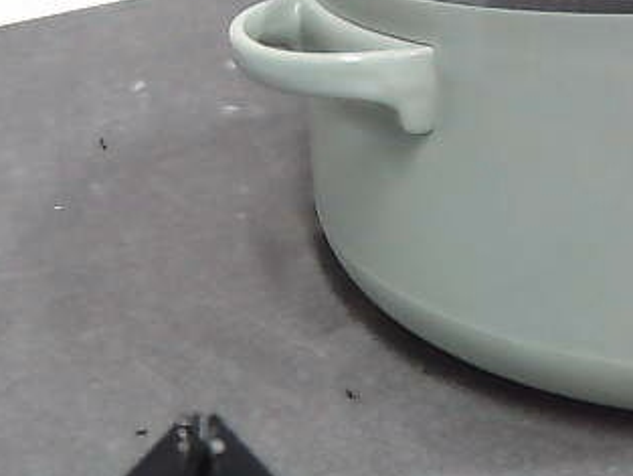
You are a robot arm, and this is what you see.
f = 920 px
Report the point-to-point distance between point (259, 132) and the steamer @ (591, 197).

11.0in.

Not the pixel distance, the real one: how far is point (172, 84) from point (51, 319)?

9.8in.

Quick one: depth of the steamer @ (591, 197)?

9.5in.

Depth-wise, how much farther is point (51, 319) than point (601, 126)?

5.4in.

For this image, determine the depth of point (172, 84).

22.7in.

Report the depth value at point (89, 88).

23.1in.

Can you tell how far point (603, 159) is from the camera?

9.2in.

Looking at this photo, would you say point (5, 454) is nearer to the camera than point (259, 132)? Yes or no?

Yes.

